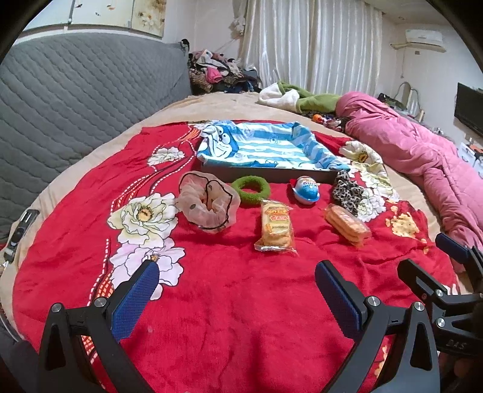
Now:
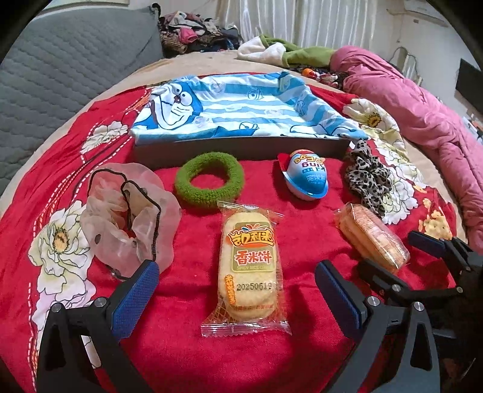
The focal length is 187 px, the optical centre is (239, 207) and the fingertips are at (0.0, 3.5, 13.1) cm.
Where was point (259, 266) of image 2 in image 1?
[282, 221]
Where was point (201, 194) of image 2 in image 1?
[248, 195]
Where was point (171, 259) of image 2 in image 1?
[234, 222]
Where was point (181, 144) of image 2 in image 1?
[233, 168]
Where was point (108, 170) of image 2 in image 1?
[195, 174]
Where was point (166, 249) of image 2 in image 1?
[232, 217]
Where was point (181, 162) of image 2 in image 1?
[232, 180]
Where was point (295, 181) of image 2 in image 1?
[299, 192]
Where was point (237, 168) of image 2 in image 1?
[266, 185]
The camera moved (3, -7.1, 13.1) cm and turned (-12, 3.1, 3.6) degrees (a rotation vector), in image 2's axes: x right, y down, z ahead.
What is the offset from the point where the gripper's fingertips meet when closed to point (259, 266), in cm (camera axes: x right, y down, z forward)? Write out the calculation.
Match in image 1: (282, 221)
Lens distortion: small
Corrected for the turn = (282, 221) rotated by (12, -3.1, -3.6) degrees = (271, 179)
Parallax in y = 179 − 266 = -87 px
Pixels from centre = 179 − 207 = -28 px
Depth = (focal length × move down − pixels from centre × move ahead) ÷ parallax = (187 × (-7.1) − (-28) × 13.1) ÷ (-87) = (-1327.7 − (-366.8)) ÷ (-87) = -960.9 ÷ (-87) = 11.0 cm
Right of the camera ≈ 1.3 cm
Down from the camera ≈ 3.7 cm
Offset = (right, down, depth) − fingertips = (1.3, 3.7, 11.0) − (0.0, 3.5, 13.1) = (1.3, 0.2, -2.1) cm
Would the fingertips close on that exact spot? yes
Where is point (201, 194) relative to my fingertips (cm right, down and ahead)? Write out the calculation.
Match in image 1: (248, 195)
Lens distortion: small
Corrected for the turn = (248, 195) rotated by (12, -3.1, -3.6) degrees = (236, 154)
Parallax in y = 154 − 194 = -40 px
Pixels from centre = 154 − 207 = -53 px
Depth = (focal length × move down − pixels from centre × move ahead) ÷ parallax = (187 × (-7.1) − (-53) × 13.1) ÷ (-40) = (-1327.7 − (-694.3)) ÷ (-40) = -633.4 ÷ (-40) = 15.8 cm
Right of the camera = (x − centre x) × depth ÷ focal length = (201 − 239) × 15.8 ÷ 187 = -3.2 cm
Down from the camera = (y − centre y) × depth ÷ focal length = (194 − 207) × 15.8 ÷ 187 = -1.1 cm
Offset = (right, down, depth) − fingertips = (-3.2, -1.1, 15.8) − (0.0, 3.5, 13.1) = (-3.2, -4.6, 2.7) cm
Would the fingertips close on that exact spot? no
